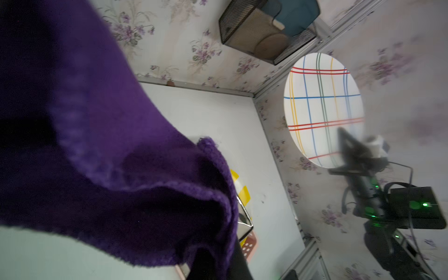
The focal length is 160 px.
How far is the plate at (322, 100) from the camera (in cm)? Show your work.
Real size: about 25.5 cm
Opposite edges: (314, 53), (333, 167)
Size in pixels = sqrt((333 - 314)^2 + (167 - 53)^2) = 116 px
Distance = focal length * real size / size in pixels = 160 * 25.5 / 116 = 35.2 cm
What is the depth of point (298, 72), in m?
0.351
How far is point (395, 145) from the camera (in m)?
0.535
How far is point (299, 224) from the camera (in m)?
0.748
